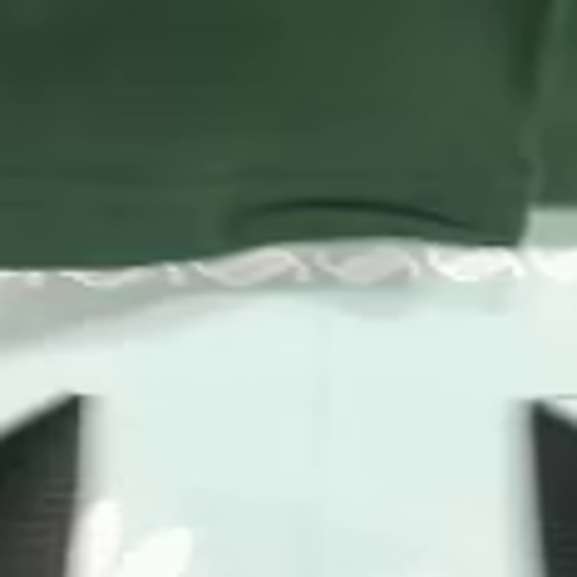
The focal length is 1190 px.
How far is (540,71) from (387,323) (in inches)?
3.34

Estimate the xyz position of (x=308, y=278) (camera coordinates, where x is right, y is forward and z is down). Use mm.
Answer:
(5, 311, -3)

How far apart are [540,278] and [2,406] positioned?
0.519 ft

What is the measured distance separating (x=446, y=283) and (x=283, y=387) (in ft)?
0.184

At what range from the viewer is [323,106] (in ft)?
1.003

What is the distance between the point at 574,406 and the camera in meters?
0.357

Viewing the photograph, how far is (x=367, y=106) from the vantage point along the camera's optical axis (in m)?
0.312

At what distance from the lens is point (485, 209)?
333mm

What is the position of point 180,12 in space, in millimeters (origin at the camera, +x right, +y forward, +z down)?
(-26, 284, -66)

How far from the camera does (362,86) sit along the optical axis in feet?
1.017

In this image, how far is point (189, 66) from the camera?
0.288 metres

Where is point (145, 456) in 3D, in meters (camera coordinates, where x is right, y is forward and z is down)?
(-0.035, 0.297, 0.042)

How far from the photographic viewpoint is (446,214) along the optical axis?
12.88 inches

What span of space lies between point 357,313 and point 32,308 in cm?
8.8

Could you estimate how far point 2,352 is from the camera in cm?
27.7

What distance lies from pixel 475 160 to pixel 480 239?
2.3 cm

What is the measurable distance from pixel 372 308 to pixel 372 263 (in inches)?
0.48

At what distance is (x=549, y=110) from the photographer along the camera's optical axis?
33.9 cm
